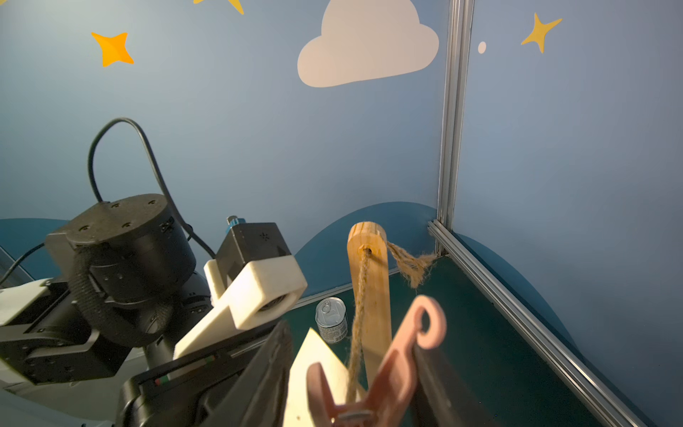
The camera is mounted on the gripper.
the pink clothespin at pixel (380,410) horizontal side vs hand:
right
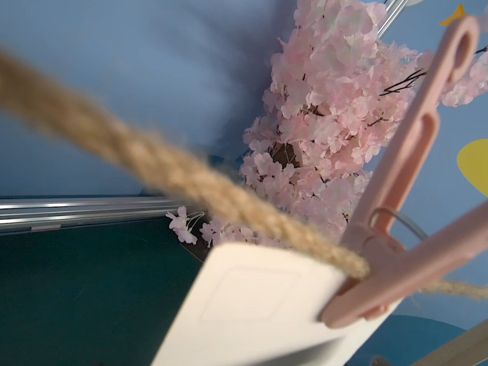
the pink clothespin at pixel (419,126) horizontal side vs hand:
right
